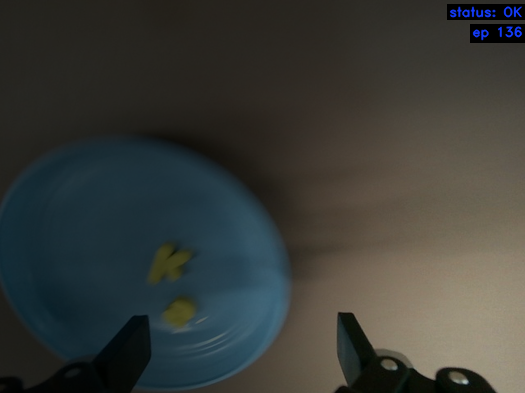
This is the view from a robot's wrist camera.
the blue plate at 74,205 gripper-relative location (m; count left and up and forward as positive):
[0.12, 0.05, 0.05]
